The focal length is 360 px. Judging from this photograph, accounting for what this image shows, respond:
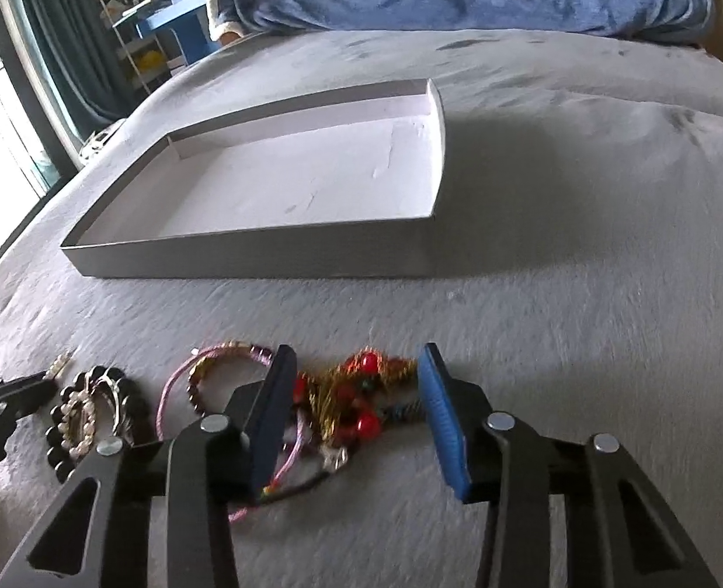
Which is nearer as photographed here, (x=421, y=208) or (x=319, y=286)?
(x=319, y=286)

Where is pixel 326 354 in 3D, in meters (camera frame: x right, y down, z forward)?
(-0.016, 0.027, 0.159)

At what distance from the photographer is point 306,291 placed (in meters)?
0.185

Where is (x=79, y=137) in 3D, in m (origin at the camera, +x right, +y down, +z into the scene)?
(-1.540, -0.822, 1.365)

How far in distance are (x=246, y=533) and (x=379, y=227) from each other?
0.137 metres

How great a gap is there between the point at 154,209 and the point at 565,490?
0.350m

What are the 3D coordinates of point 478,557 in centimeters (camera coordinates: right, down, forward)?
(3.8, 8.8, 9.0)

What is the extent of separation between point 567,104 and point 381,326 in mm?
299

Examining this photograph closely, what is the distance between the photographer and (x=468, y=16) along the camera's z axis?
0.623 m

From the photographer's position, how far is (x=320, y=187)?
0.243 m

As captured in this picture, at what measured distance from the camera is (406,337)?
0.156m

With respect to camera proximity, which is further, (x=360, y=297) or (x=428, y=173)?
(x=428, y=173)

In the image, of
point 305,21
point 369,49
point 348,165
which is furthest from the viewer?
point 305,21

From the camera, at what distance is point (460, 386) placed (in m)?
0.096

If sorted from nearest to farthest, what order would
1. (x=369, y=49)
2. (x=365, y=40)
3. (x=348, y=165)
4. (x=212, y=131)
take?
(x=348, y=165) < (x=212, y=131) < (x=369, y=49) < (x=365, y=40)

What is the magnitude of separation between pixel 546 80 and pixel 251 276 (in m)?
0.385

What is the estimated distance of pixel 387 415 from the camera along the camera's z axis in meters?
0.132

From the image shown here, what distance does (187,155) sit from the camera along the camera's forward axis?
1.142 feet

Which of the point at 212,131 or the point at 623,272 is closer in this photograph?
the point at 623,272

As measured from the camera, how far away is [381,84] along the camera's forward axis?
27.0 centimetres

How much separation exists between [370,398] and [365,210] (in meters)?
0.122

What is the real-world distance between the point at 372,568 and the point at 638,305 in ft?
0.518

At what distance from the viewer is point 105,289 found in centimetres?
22.9
